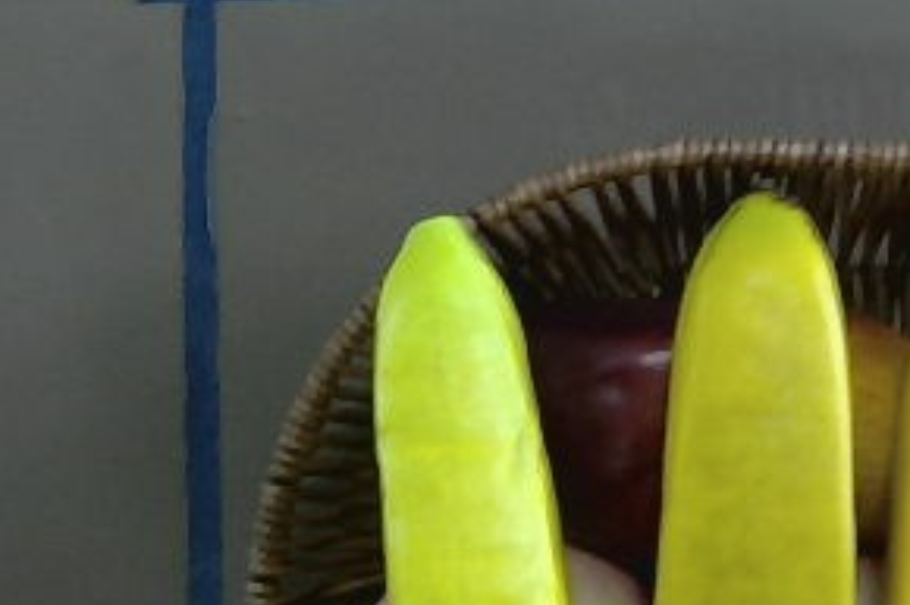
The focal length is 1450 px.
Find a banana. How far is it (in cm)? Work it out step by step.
Position in the image: (469, 503)
Edges: (387, 554), (558, 526)
Size in the image = sqrt((558 - 387)**2 + (554 - 526)**2) = 173 px
Physical size ~ 3.5 cm
Depth = focal length * physical size / size in the image = 1450 * 3.5 / 173 = 29.3 cm
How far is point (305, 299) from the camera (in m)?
0.397
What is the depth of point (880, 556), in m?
0.302
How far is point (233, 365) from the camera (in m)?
0.399
